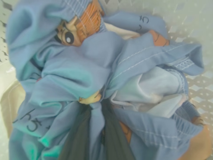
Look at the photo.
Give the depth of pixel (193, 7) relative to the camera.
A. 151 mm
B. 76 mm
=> A
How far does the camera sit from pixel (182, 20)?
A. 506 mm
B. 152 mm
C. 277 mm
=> B
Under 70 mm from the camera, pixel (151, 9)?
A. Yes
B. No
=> B
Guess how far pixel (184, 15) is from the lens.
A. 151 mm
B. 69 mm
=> A
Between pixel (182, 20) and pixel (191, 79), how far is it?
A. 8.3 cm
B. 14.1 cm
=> A
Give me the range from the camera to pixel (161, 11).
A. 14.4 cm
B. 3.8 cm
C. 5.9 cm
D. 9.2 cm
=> A
